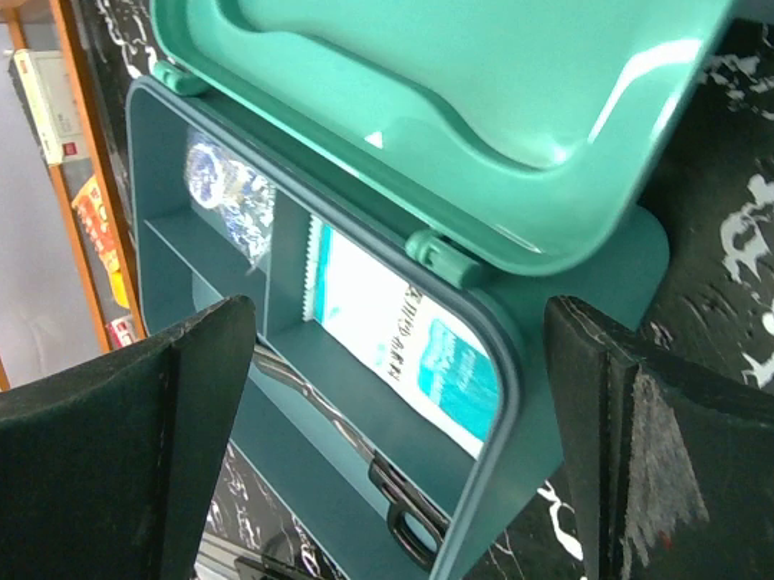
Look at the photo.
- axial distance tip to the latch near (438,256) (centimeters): 0.9
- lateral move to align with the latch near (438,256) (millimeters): right 11
